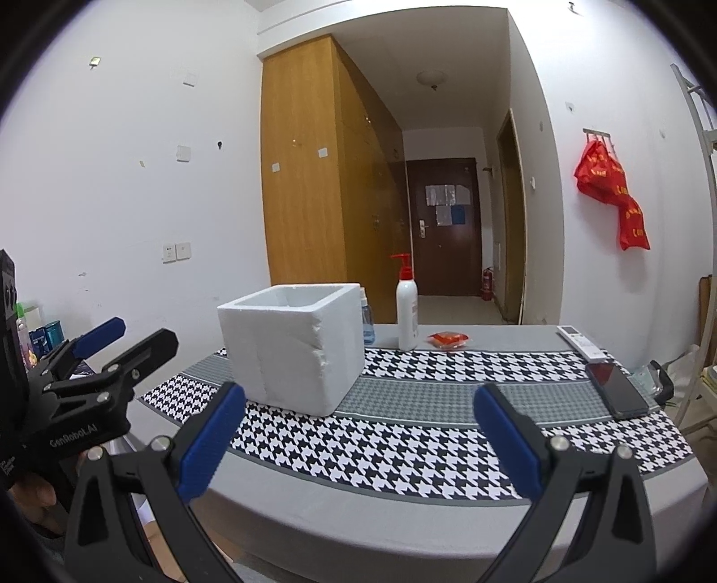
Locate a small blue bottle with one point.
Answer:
[368, 316]

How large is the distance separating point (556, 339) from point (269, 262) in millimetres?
1778

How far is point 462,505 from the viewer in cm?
20.1

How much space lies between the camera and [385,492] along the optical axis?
23.4cm

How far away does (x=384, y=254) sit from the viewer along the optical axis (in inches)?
100.89

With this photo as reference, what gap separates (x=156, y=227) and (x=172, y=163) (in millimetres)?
354

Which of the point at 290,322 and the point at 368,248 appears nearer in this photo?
the point at 290,322

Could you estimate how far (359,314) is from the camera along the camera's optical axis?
0.477 metres

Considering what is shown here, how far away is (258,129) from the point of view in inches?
62.17

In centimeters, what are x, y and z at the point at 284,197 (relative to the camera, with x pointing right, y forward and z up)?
(-49.9, 169.5, 72.4)

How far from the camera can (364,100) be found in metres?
1.947

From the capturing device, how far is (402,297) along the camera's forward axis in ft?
1.790

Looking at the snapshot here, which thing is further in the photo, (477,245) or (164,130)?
(477,245)

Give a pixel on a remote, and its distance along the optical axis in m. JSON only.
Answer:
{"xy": [580, 343], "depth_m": 0.440}

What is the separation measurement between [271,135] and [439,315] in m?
2.582

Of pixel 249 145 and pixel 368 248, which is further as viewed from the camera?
pixel 368 248

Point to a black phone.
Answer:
[616, 390]

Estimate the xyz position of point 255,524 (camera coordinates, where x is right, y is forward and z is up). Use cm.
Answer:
(-11.2, 21.0, -23.6)

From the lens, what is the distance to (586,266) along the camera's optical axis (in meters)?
1.084

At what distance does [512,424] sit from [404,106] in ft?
12.027
